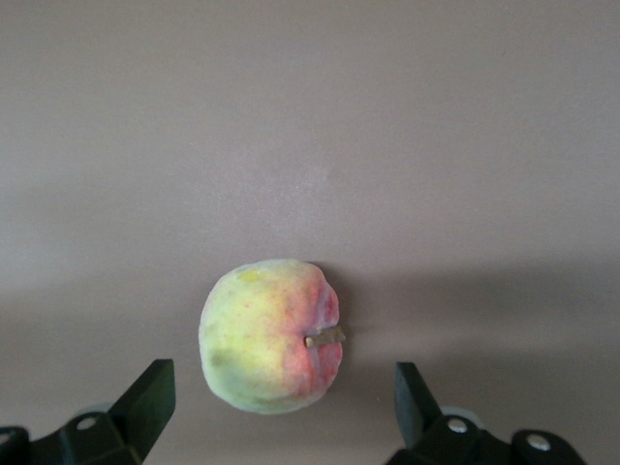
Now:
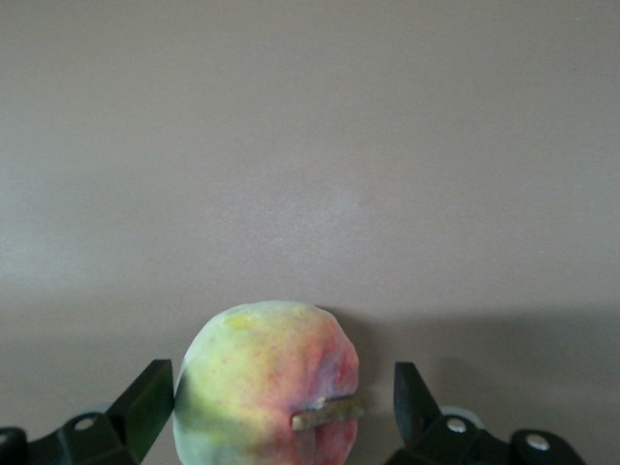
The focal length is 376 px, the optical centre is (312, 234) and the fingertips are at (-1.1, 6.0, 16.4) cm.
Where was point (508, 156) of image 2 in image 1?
[450, 130]
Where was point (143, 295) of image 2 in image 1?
[148, 265]
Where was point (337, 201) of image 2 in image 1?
[309, 175]
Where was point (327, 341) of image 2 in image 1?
[319, 284]
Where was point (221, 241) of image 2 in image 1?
[212, 215]
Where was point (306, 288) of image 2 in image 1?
[287, 250]
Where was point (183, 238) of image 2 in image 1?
[178, 214]
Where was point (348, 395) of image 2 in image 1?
[333, 326]
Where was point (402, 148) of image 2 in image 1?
[362, 127]
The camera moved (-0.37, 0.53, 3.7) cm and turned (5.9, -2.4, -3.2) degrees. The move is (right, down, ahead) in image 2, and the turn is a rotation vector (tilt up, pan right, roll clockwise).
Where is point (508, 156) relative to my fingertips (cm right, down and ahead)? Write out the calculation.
Same point in image 1: (450, 130)
Lens distortion: small
With the camera's turn undone = (450, 130) rotated by (-5.9, 2.4, 3.2) degrees = (469, 177)
Shift in x = 469 - 508 = -39 px
Pixels from centre = 469 - 312 = 157 px
Depth = (focal length · move right - pixels from centre · move ahead) / shift = (376 · (-0.37) - 157 · 3.7) / (-39) = (-139.12 - 580.9) / (-39) = -720.02 / (-39) = 18.5 cm
Right of the camera = (x - centre x) · depth / focal length = (508 - 312) · 18.5 / 376 = 9.6 cm
Down from the camera = (y - centre y) · depth / focal length = (156 - 234) · 18.5 / 376 = -3.8 cm
Offset = (right, down, depth) - fingertips = (9.6, -3.8, 18.5) - (-1.1, 6.0, 16.4) = (10.7, -9.8, 2.1) cm
Between the fingers? no
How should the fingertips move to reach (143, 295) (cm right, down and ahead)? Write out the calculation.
Same point in image 1: (148, 265)
Lens distortion: small
With the camera's turn undone = (148, 265) rotated by (-5.9, 2.4, 3.2) degrees = (162, 295)
Shift in x = 162 - 143 = 19 px
Pixels from centre = 162 - 312 = -150 px
Depth = (focal length · move right - pixels from centre · move ahead) / shift = (376 · (-0.37) - (-150) · 3.7) / 19 = (-139.12 - (-555)) / 19 = 415.88 / 19 = 21.9 cm
Right of the camera = (x - centre x) · depth / focal length = (143 - 312) · 21.9 / 376 = -9.8 cm
Down from the camera = (y - centre y) · depth / focal length = (295 - 234) · 21.9 / 376 = 3.6 cm
Offset = (right, down, depth) - fingertips = (-9.8, 3.6, 21.9) - (-1.1, 6.0, 16.4) = (-8.7, -2.4, 5.5) cm
Between the fingers? no
